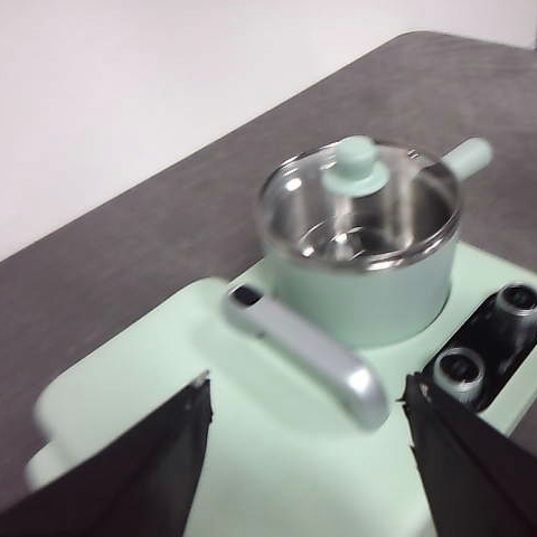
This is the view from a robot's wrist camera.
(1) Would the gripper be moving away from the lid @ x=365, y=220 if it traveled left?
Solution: Yes.
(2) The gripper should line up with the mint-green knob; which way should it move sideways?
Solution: Right.
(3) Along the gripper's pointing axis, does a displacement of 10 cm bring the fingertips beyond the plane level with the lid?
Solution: No.
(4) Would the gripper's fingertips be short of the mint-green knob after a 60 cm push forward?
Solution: No.
